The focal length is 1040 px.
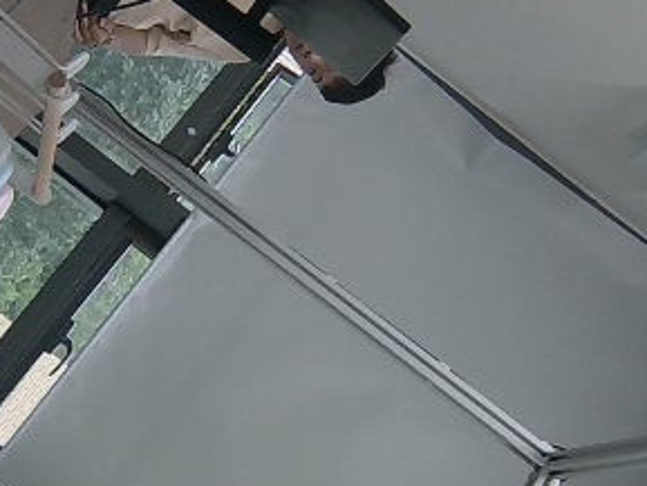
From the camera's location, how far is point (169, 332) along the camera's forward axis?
276.7 cm

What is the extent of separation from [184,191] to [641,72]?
5.441 ft

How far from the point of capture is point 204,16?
51.71 inches

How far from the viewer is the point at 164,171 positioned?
1494 mm

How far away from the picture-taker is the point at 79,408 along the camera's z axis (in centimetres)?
263.7

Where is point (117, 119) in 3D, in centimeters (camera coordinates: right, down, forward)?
(-29.6, -17.8, 149.1)

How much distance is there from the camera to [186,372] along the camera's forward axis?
2.75 metres

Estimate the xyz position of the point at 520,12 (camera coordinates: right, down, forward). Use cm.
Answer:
(50.5, -59.7, 286.6)

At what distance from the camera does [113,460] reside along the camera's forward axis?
2.63 metres

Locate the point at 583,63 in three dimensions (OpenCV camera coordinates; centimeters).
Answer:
(66.9, -46.3, 288.2)

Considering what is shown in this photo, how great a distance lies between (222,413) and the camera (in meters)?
2.75

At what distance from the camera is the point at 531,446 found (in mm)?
1543

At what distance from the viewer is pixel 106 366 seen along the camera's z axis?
8.826ft
